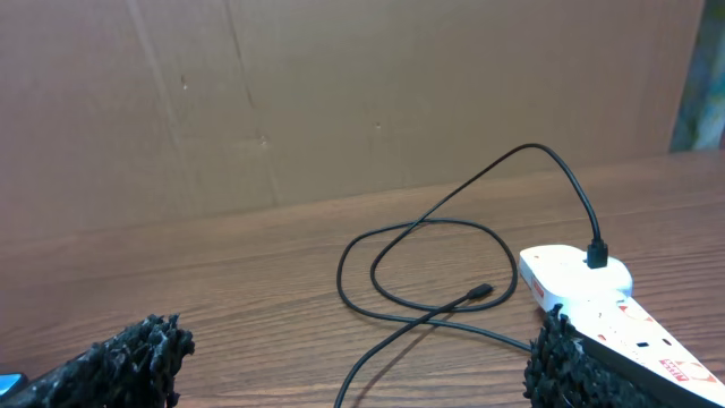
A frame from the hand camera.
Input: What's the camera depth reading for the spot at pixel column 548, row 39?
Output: 531mm
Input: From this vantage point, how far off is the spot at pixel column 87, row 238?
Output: 647mm
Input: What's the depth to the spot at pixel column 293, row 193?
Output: 640mm
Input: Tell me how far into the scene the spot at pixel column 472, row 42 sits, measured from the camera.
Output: 535mm
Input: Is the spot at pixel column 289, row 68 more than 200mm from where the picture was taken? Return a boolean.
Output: True
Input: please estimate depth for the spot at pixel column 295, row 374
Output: 317mm
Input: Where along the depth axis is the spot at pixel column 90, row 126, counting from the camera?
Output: 594mm
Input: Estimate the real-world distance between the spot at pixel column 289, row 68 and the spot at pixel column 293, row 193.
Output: 205mm
